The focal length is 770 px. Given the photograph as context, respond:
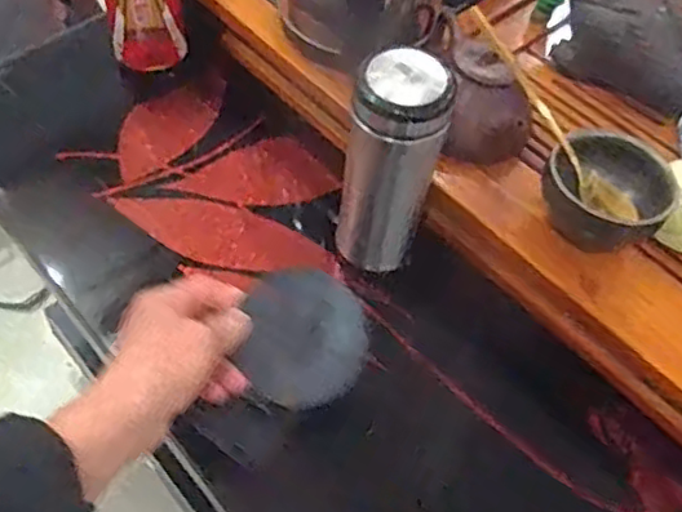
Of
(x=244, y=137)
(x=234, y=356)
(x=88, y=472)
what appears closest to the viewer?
(x=88, y=472)

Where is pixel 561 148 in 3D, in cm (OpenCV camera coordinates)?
(14.8, -7.2, 52.1)

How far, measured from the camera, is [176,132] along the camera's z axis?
2.202 ft

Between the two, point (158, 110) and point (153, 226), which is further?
point (158, 110)

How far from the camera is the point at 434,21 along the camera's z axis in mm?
604

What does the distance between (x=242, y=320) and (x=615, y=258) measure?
0.855ft

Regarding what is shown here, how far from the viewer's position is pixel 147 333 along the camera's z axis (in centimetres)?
43.4

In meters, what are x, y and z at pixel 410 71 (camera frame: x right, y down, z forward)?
(0.042, -0.111, 0.464)

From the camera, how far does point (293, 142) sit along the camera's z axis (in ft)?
2.183

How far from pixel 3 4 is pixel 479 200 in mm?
708

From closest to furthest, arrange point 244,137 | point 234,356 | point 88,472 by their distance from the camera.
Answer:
1. point 88,472
2. point 234,356
3. point 244,137

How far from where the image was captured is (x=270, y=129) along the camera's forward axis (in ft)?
2.200

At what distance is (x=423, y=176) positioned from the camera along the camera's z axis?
51.1 centimetres

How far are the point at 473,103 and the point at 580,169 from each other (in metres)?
0.090

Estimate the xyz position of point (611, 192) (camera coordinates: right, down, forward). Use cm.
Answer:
(17.9, -4.2, 51.4)

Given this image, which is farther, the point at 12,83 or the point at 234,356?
the point at 12,83

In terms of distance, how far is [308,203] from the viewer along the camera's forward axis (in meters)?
0.642

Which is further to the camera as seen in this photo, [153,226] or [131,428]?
[153,226]

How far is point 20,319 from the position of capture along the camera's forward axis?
100.7cm

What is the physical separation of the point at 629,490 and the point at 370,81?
324 millimetres

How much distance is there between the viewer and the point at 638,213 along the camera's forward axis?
1.683 feet

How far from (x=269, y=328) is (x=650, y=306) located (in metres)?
0.257

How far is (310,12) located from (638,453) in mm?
400
